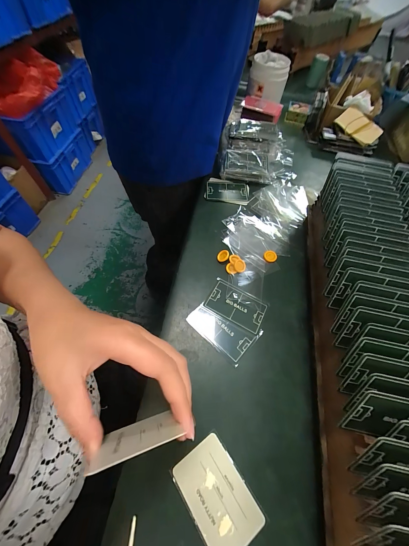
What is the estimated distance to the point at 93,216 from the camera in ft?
4.609

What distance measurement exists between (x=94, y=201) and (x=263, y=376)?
160.9 cm

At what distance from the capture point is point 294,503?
0.673ft

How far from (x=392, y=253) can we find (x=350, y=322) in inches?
4.02

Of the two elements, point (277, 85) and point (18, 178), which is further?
point (18, 178)

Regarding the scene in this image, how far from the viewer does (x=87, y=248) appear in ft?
4.078

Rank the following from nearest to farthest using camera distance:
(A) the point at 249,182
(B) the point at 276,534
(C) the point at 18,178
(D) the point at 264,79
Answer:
(B) the point at 276,534, (A) the point at 249,182, (D) the point at 264,79, (C) the point at 18,178

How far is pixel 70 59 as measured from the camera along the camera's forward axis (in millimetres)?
1537

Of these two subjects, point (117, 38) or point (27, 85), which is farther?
point (27, 85)

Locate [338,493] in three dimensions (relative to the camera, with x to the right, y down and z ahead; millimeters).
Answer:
(122, 201, 192)

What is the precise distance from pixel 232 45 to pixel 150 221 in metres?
0.372

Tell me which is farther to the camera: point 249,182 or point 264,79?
point 264,79

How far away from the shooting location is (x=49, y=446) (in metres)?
0.262

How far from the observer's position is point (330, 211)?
28.8 centimetres

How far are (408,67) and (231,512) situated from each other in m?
0.837

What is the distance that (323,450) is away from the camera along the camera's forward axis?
0.708ft

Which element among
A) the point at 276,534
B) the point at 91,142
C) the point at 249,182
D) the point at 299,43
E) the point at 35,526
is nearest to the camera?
the point at 276,534

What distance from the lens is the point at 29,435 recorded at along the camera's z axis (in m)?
0.252

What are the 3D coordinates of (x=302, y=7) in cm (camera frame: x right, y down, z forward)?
(45.7, -123.3, 97.9)

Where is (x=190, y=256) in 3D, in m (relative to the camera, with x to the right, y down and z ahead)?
(-0.022, -0.026, 0.341)

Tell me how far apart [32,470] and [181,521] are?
0.179 meters

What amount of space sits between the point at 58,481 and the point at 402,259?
1.589 feet

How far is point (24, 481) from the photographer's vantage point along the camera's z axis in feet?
0.765
